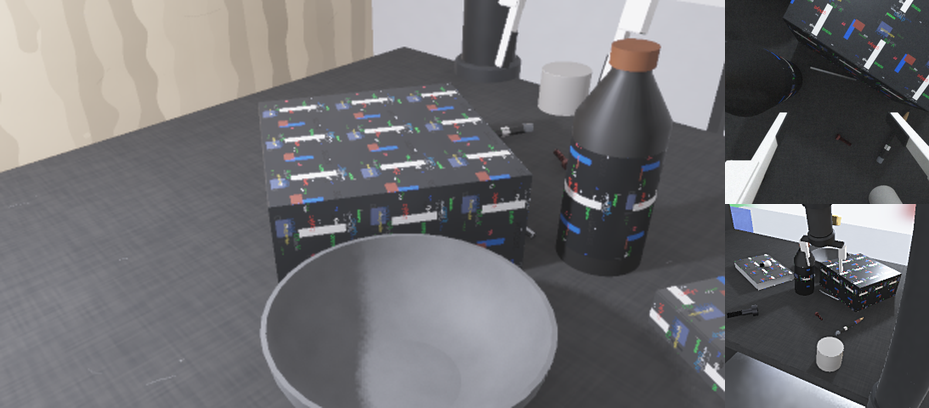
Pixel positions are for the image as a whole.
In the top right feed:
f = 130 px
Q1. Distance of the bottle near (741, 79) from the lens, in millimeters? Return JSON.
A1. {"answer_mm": 78}

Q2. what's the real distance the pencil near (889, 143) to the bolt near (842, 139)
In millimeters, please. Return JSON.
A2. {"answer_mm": 86}

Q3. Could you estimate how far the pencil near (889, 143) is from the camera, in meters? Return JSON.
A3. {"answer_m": 0.234}

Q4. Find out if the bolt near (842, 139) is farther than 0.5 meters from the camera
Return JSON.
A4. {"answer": false}

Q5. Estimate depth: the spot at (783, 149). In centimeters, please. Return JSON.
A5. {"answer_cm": 24.2}

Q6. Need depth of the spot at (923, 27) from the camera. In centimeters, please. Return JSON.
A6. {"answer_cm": 12.9}

